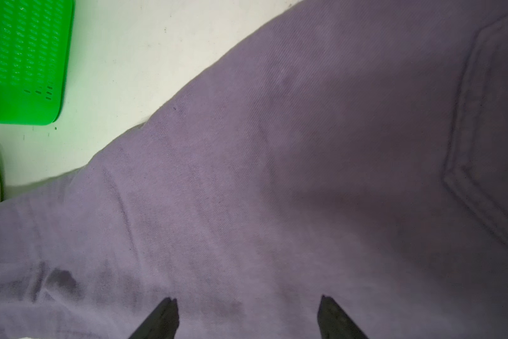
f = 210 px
Turning the photo upside down by spinning it 180 degrees, on which side would the green basket at (11, 49) appear, right or left? Return JSON.
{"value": "right"}

If this photo were printed on thin paper, held up to a light and viewed from the back, on which side would the green basket at (11, 49) be: right or left? Return JSON.
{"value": "right"}

